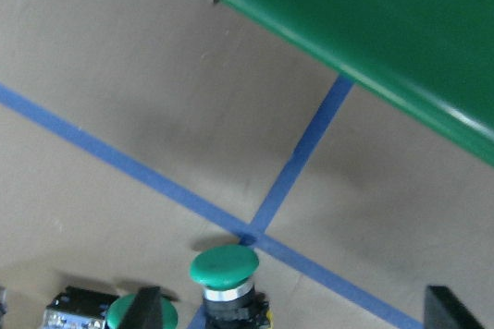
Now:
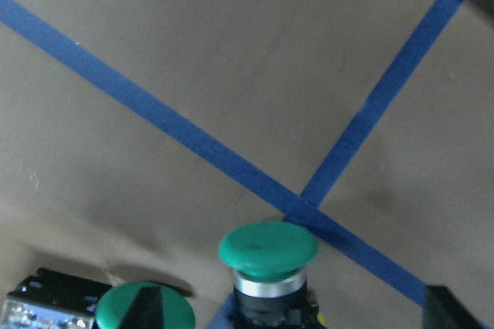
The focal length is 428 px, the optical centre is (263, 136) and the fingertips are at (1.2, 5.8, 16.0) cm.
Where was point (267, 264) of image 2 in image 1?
[222, 277]
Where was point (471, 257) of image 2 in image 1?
[384, 261]
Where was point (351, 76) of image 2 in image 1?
[279, 136]
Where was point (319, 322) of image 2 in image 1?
[266, 316]
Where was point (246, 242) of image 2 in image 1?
[206, 263]
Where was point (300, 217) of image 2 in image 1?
[251, 240]
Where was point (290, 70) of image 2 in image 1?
[234, 135]
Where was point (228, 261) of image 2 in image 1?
[195, 277]
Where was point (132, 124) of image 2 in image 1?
[124, 181]
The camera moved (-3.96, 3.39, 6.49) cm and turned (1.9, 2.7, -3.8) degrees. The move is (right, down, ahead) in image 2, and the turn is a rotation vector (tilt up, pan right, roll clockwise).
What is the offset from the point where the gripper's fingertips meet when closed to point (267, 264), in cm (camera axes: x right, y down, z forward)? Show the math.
In image 1: (222, 277)
Lens distortion: small
Corrected for the turn = (222, 277) rotated by (-1.9, -2.7, 3.8) degrees = (191, 290)
Parallax in x = 191 - 267 = -76 px
Pixels from centre = 191 - 263 = -72 px
Depth = (focal length × move right - pixels from centre × move ahead) / parallax = (428 × (-3.96) - (-72) × 6.49) / (-76) = (-1694.88 - (-467.28)) / (-76) = -1227.6 / (-76) = 16.2 cm
Right of the camera = (x - centre x) × depth / focal length = (267 - 263) × 16.2 / 428 = 0.2 cm
Down from the camera = (y - centre y) × depth / focal length = (264 - 136) × 16.2 / 428 = 4.8 cm
From the fingertips = (right, down, depth) - fingertips = (0.2, 4.8, 16.2) - (1.2, 5.8, 16.0) = (-1.0, -1.0, 0.2) cm
Between the fingers? maybe
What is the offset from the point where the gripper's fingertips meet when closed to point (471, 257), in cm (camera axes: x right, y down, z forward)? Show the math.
In image 1: (384, 261)
Lens distortion: small
Corrected for the turn = (384, 261) rotated by (-1.9, -2.7, 3.8) degrees = (355, 282)
Parallax in x = 355 - 471 = -116 px
Pixels from centre = 355 - 263 = 92 px
Depth = (focal length × move right - pixels from centre × move ahead) / parallax = (428 × (-3.96) - 92 × 6.49) / (-116) = (-1694.88 - 597.08) / (-116) = -2291.96 / (-116) = 19.8 cm
Right of the camera = (x - centre x) × depth / focal length = (471 - 263) × 19.8 / 428 = 9.6 cm
Down from the camera = (y - centre y) × depth / focal length = (257 - 136) × 19.8 / 428 = 5.6 cm
From the fingertips = (right, down, depth) - fingertips = (9.6, 5.6, 19.8) - (1.2, 5.8, 16.0) = (8.4, -0.2, 3.8) cm
Between the fingers? no
